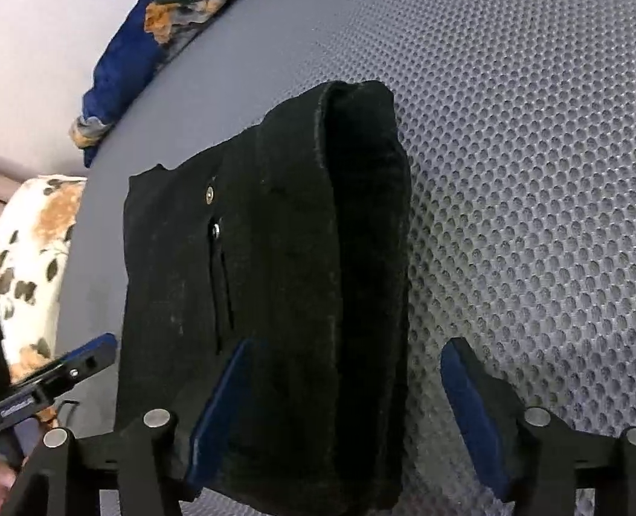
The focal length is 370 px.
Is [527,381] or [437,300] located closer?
[527,381]

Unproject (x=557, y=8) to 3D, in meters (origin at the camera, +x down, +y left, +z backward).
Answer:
(-0.118, -0.110, -0.118)

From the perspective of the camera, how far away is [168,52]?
483 millimetres

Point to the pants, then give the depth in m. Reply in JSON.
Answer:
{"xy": [286, 296], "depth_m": 0.133}

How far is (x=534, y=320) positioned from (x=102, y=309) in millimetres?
419

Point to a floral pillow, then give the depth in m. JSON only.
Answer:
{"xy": [33, 248], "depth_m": 0.670}

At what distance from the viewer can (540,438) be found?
0.060m

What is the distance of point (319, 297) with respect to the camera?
125 millimetres

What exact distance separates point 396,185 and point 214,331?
104mm

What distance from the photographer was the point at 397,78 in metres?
0.173

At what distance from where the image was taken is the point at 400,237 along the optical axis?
13.3cm

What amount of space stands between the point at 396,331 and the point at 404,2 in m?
0.196

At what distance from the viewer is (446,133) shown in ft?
0.477

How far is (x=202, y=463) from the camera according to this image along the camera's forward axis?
6.7cm

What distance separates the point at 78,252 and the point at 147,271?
0.445 metres

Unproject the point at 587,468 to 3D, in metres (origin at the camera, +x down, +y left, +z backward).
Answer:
(0.044, -0.054, -0.052)

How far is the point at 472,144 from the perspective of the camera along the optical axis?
0.136 meters

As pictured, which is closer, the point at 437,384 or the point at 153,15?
the point at 437,384

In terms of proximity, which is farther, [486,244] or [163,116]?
[163,116]
